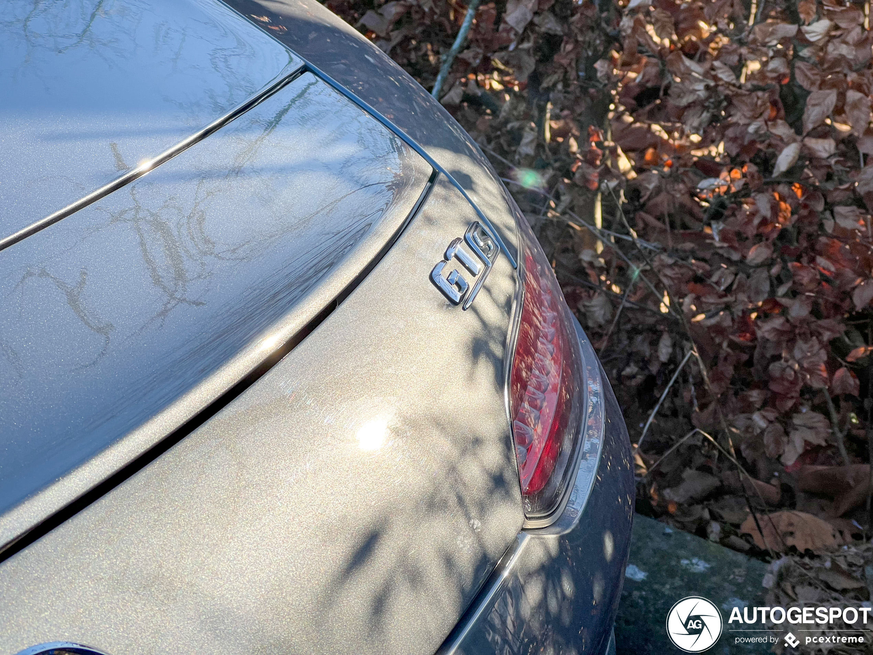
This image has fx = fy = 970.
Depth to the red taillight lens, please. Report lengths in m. around 0.982 m
